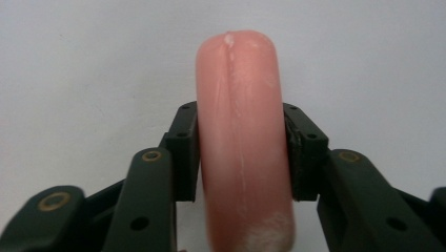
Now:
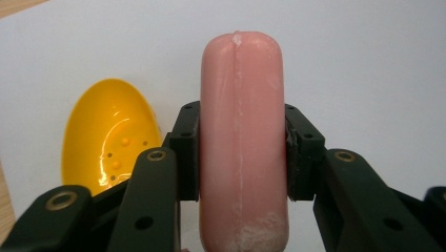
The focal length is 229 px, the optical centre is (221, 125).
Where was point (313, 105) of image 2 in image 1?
[173, 64]
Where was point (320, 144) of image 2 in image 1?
on the gripper
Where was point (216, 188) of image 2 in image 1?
moved
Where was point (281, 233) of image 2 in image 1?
on the gripper
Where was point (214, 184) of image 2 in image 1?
moved
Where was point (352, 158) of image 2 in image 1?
on the gripper
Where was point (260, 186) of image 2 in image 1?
moved
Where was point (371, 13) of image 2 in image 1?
out of view
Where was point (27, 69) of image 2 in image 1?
out of view
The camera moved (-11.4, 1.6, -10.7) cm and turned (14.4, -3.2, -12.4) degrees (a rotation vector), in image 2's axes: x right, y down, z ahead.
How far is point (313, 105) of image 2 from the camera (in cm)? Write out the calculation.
Match in image 1: (173, 64)
Lens distortion: small
Without the rotation = (173, 64) rotated by (-14.4, 3.2, 12.4) degrees = (195, 116)
Disparity in x = 195 - 313 = -118 px
Pixels from centre = 195 - 221 = -26 px
Depth = (focal length × move right - pixels from centre × move ahead) / disparity = (229 × (-11.4) - (-26) × (-10.7)) / (-118) = (-2610.6 - 278.2) / (-118) = -2888.8 / (-118) = 24.5 cm
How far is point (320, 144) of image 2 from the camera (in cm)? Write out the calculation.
Match in image 1: it moves with the camera, so can't triangulate
Depth ≈ 7.6 cm
